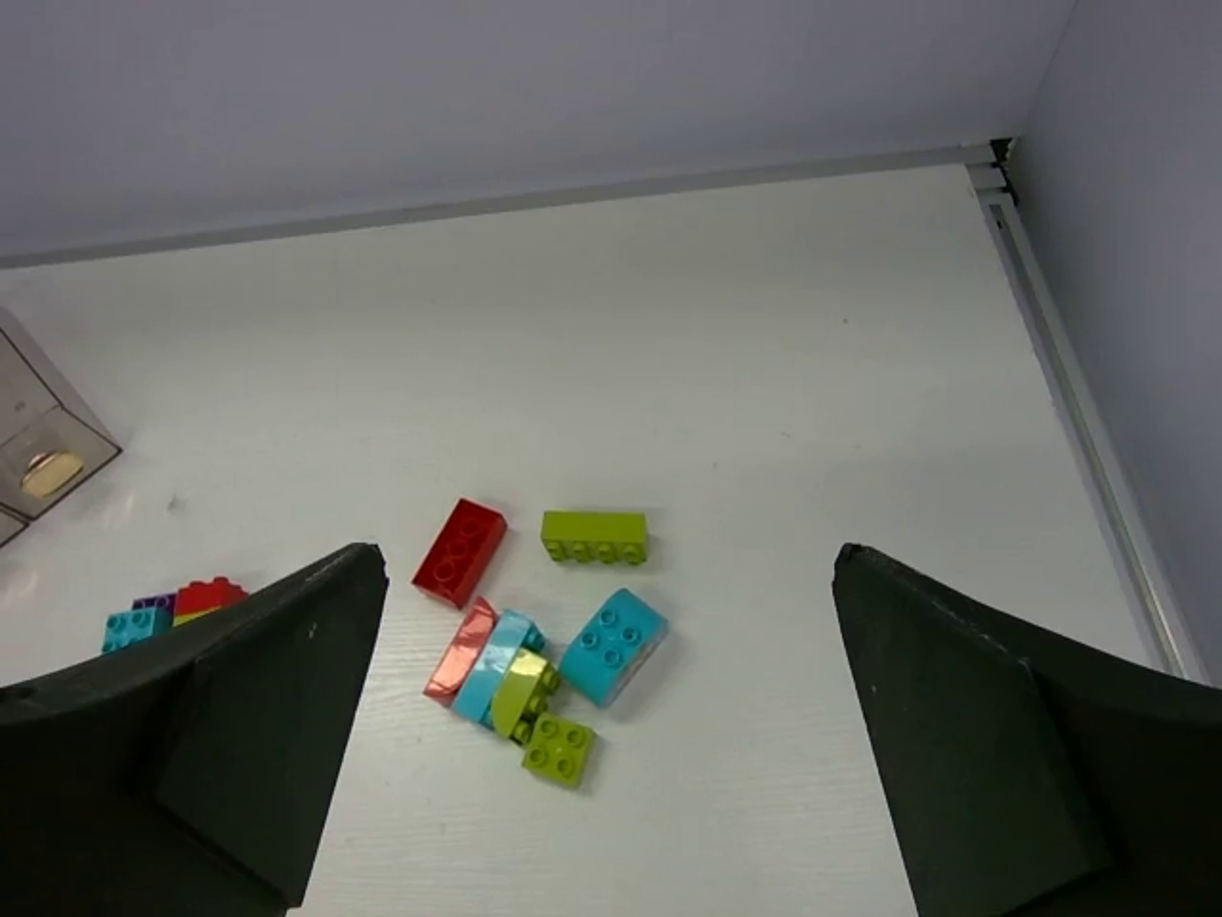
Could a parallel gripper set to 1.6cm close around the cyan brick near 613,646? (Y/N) N
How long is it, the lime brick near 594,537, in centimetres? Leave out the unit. 6.4
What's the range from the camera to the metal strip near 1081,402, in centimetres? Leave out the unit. 49.6
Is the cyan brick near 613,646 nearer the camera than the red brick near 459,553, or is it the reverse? cyan brick
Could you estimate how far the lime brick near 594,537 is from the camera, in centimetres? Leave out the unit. 45.4
